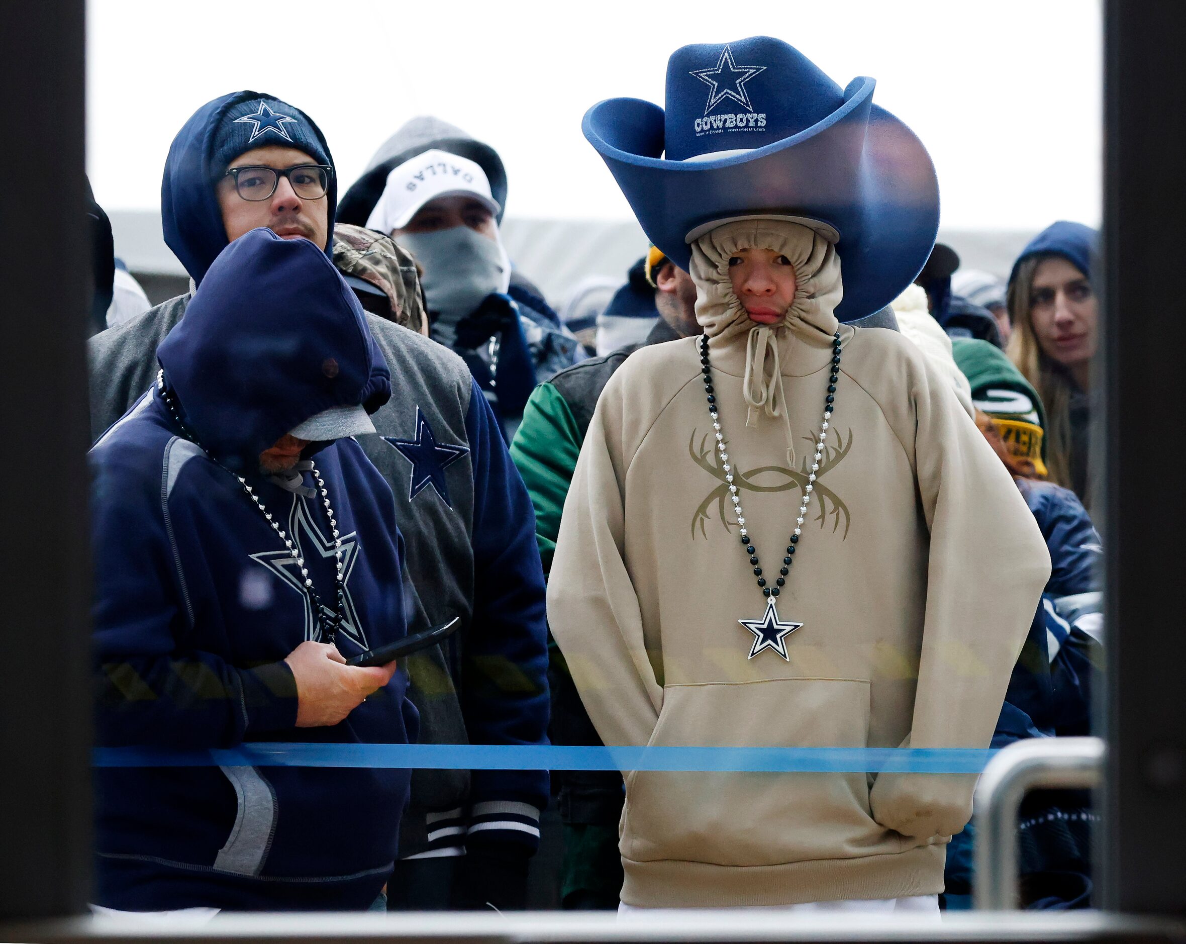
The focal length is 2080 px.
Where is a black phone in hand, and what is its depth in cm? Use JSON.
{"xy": [406, 645], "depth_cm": 278.8}
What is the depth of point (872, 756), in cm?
271.2
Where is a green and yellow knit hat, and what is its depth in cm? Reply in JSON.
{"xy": [1005, 400], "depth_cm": 293.4}
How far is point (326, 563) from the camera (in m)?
2.735
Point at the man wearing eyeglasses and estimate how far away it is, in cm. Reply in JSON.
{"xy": [422, 477], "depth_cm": 295.8}
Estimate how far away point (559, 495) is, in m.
3.015
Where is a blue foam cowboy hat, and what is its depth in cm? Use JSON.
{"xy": [775, 160], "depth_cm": 289.6}
